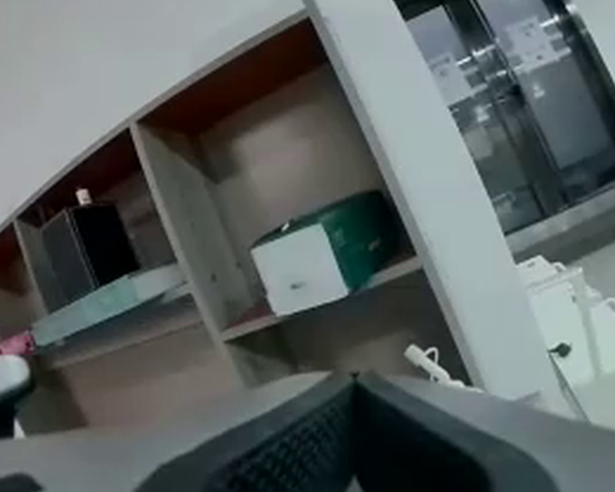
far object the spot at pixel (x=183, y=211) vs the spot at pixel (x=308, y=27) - the spot at pixel (x=183, y=211)
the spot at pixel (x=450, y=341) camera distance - 0.457 metres
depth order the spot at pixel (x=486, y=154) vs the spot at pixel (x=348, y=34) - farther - the spot at pixel (x=486, y=154)
